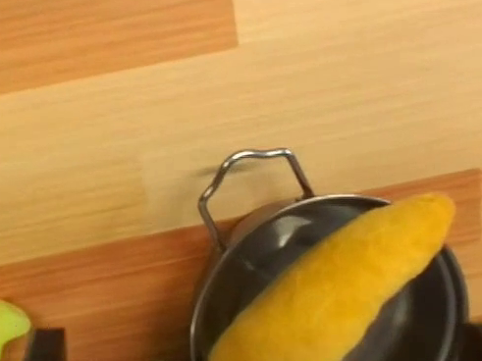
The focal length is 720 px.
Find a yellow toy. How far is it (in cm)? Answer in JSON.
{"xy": [275, 356], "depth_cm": 25.1}
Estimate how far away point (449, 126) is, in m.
0.274
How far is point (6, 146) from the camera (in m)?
0.260
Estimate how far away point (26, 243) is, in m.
0.271
